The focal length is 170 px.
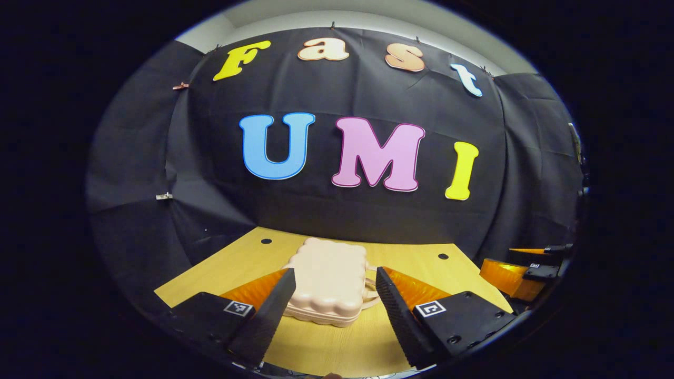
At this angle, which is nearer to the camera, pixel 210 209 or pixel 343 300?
pixel 343 300

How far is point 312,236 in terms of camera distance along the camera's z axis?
803 mm

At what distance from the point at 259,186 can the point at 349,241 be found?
0.527 metres

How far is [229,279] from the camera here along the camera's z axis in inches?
18.05

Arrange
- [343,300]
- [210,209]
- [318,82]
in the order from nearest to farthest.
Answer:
1. [343,300]
2. [318,82]
3. [210,209]

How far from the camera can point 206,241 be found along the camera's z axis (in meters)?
0.679

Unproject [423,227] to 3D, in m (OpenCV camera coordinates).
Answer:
(0.424, 0.190, 0.727)

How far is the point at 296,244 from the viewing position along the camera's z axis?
31.77 inches

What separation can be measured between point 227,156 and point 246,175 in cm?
15.3

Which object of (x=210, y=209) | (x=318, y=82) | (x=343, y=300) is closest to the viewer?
(x=343, y=300)

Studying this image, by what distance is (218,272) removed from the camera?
478mm

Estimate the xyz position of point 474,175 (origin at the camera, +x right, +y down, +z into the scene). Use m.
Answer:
(0.673, -0.095, 0.618)

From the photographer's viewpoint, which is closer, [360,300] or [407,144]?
[360,300]

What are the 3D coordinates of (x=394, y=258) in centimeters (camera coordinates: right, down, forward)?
(28.0, 35.9, 72.2)

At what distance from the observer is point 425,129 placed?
59.3cm

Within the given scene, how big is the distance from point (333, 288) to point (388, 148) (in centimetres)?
57.9

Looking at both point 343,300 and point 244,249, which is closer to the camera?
point 343,300

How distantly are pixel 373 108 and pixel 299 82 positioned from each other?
1.115 ft

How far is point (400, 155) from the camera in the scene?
24.65 inches

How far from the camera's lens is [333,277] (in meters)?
0.390

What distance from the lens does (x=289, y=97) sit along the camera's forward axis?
58.2cm

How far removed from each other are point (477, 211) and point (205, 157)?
150.2cm

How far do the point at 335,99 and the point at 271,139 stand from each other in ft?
1.058
